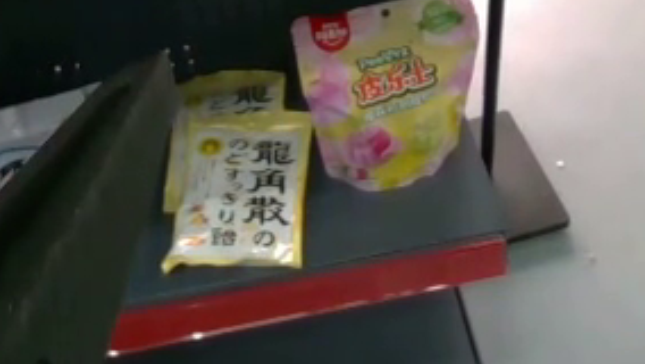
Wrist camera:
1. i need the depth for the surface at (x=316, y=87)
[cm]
69.8 cm or so.
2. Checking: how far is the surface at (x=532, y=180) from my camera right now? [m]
Somewhere near 1.420 m.
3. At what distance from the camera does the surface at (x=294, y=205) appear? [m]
Around 0.767 m.
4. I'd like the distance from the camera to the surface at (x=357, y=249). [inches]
The camera is 29.4 in from the surface at (x=357, y=249).
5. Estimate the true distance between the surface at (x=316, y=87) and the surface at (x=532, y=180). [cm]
About 83.5 cm apart.
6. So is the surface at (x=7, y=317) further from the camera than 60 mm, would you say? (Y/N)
Y
